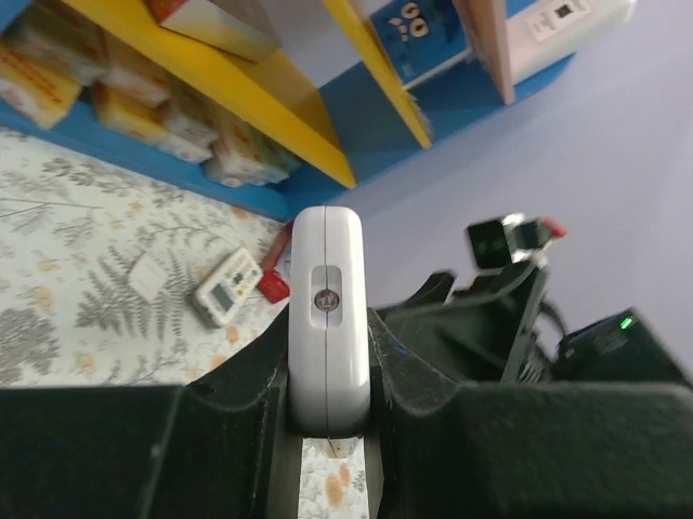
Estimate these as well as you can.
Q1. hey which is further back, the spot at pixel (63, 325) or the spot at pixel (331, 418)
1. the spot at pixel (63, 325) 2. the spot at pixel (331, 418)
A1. 1

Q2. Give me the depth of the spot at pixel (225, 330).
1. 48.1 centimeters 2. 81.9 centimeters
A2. 1

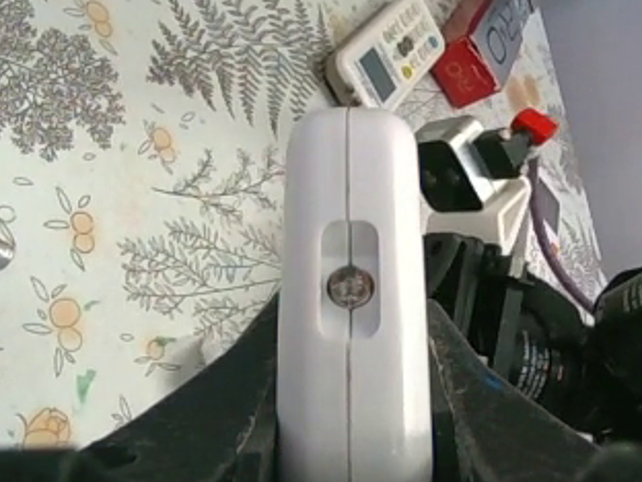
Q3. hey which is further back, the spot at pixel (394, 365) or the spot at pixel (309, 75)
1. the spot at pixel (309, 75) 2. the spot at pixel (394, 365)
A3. 1

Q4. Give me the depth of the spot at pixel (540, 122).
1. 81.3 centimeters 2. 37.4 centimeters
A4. 2

